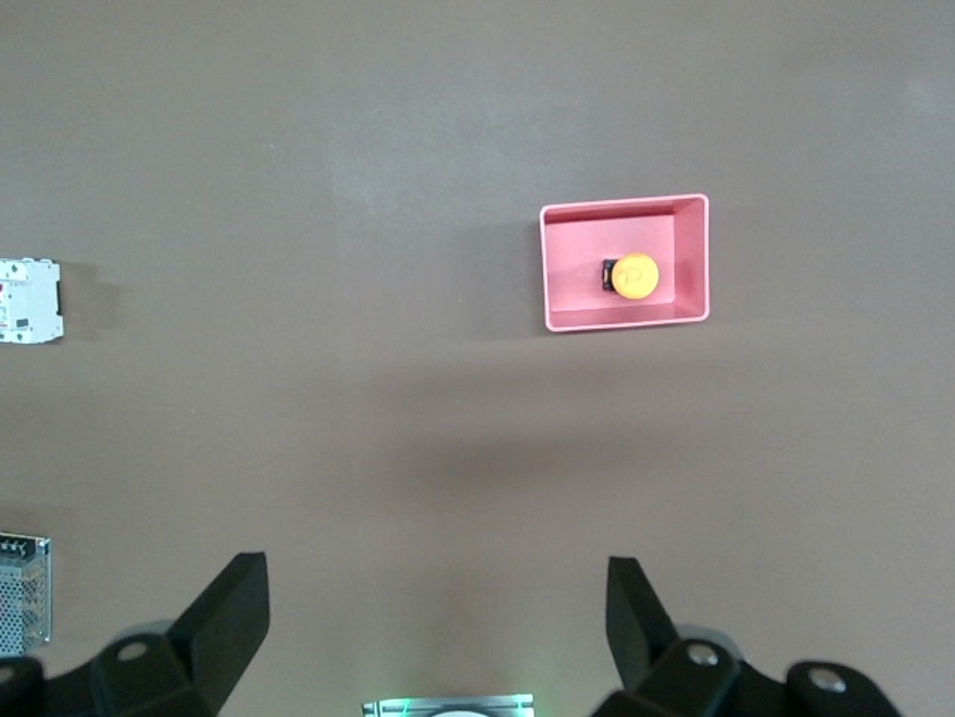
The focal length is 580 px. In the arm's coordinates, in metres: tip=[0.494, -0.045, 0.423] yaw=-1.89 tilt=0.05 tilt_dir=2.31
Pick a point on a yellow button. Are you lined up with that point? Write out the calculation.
Yellow button: pixel (634, 277)
Spot straight below the gripper: (477, 351)
Offset right in the image ≈ 0.136 m
Offset up in the image ≈ 0.075 m
Image right, in the arm's axes = (cos(yaw), sin(yaw)) = (cos(-1.89), sin(-1.89)) = (-0.314, -0.949)
Image up, in the arm's axes = (-sin(yaw), cos(yaw)) = (0.949, -0.314)
Move = offset right × image right + offset up × image up = 0.136 × (-0.314, -0.949) + 0.075 × (0.949, -0.314) = (0.028, -0.153) m
New position = tip + move = (0.494, -0.045) + (0.028, -0.153) = (0.522, -0.198) m
Length of the move = √(0.028² + (-0.153)²) = 0.156 m
Lined up (within 0.02 m)? 0.156 ≥ 0.02, so no
